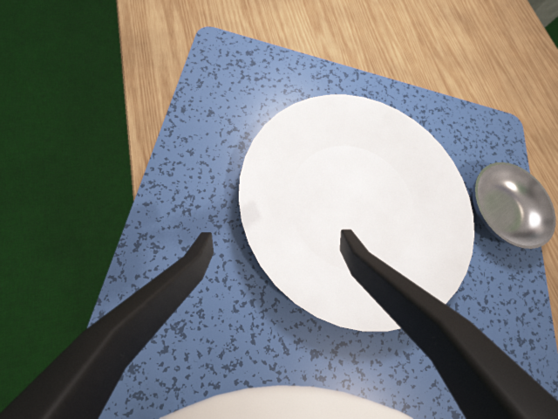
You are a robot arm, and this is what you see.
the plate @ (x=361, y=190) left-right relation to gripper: Right
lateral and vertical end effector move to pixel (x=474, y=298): Right 203 millimetres, down 109 millimetres
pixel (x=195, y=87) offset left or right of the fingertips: Left 86 millimetres
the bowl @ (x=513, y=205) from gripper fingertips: 322 millimetres
